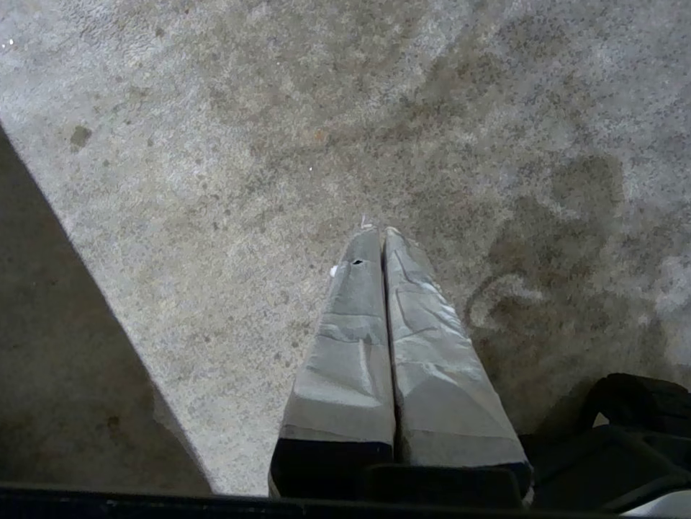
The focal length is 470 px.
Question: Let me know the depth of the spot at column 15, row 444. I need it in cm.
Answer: About 54.8 cm

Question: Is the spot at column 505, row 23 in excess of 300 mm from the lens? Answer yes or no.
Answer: Yes

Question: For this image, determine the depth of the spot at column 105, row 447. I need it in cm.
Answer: About 55.1 cm

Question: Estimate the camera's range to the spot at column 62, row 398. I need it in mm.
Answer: About 540 mm

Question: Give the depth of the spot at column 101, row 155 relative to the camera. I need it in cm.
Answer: About 50.1 cm

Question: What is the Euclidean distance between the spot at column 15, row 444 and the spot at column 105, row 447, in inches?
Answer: About 4.3 in

